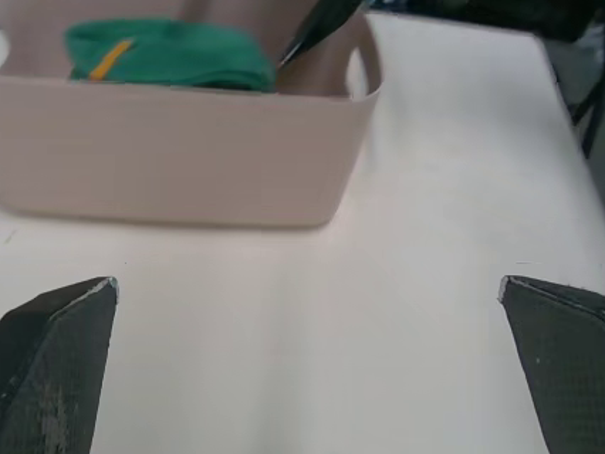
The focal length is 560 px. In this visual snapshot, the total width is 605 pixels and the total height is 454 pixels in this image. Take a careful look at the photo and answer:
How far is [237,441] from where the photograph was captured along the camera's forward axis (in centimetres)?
24.2

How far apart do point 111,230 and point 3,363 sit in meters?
0.289

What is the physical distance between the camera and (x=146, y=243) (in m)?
0.335

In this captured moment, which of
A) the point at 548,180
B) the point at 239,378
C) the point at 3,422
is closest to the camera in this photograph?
the point at 3,422

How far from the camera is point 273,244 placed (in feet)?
1.130

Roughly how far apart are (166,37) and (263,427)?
0.818 feet

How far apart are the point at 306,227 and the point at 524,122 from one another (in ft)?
0.789

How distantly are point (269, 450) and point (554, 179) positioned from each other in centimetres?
29.9

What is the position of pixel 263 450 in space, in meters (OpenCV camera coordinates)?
(-0.017, 0.097, 0.240)

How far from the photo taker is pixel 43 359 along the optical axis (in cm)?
6.5

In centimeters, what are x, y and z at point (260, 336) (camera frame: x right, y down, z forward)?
(-2.2, 5.7, 28.8)

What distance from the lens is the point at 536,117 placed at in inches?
19.56

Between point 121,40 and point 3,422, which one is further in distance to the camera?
point 121,40

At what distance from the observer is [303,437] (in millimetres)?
246

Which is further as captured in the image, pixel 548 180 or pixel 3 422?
pixel 548 180

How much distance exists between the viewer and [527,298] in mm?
95

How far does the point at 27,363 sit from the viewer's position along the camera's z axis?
0.202 ft

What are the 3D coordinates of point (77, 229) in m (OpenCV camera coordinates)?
(-0.139, 0.001, 0.336)

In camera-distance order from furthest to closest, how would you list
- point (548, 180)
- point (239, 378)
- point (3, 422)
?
point (548, 180), point (239, 378), point (3, 422)

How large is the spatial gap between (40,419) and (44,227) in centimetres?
30.0

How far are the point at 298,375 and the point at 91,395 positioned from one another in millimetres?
195

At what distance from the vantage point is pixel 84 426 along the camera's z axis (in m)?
0.078
